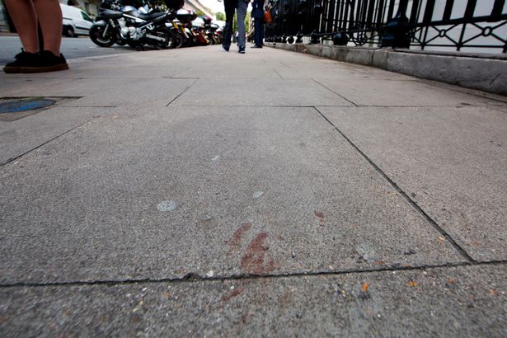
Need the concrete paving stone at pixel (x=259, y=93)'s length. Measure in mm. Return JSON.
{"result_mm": 673}
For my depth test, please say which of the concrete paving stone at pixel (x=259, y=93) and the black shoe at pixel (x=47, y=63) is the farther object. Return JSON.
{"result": "black shoe"}
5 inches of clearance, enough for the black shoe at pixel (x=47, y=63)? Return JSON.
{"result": true}
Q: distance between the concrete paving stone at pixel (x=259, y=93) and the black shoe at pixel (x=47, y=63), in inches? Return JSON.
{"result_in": 46.4}
